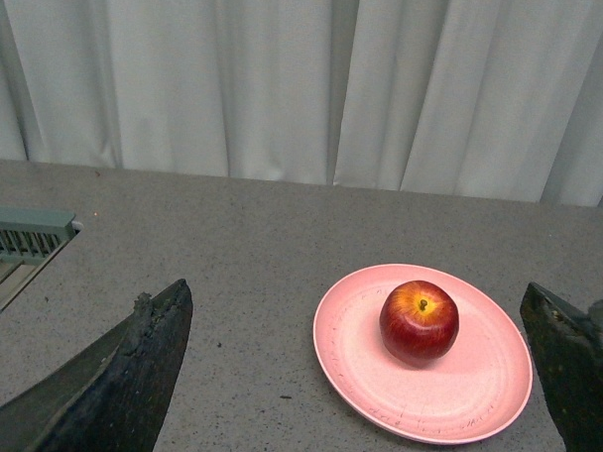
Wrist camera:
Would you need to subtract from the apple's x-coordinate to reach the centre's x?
yes
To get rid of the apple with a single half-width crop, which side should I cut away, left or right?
right
